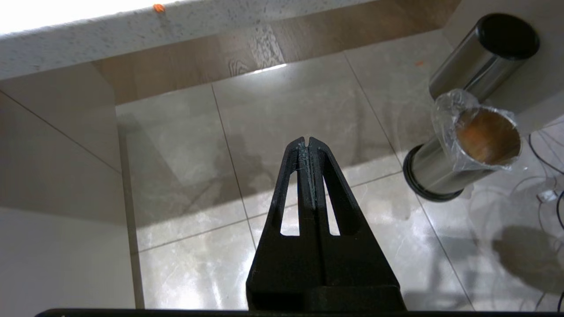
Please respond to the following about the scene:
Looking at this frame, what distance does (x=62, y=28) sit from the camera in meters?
0.19

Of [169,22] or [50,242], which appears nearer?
[169,22]

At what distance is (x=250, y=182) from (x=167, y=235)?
0.33 meters

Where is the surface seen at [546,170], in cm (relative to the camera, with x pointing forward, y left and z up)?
(107.3, -99.2, -3.1)

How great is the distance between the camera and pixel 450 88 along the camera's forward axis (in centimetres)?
110.8

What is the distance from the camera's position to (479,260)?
941 millimetres

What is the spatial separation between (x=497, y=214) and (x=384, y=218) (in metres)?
0.41

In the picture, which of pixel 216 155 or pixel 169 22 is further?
pixel 216 155

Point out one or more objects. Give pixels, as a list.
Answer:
- bin (467, 145)

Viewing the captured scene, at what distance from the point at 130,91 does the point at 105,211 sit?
0.61m

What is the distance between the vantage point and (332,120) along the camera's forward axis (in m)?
1.15

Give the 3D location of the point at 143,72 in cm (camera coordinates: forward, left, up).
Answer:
(122.2, 59.4, 38.4)

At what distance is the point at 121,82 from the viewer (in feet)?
3.94

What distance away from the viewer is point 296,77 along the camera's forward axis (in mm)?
1227

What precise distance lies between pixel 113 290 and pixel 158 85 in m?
0.81

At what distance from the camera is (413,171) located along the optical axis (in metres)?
1.03

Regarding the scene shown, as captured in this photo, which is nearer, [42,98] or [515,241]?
[42,98]

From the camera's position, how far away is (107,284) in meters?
0.69
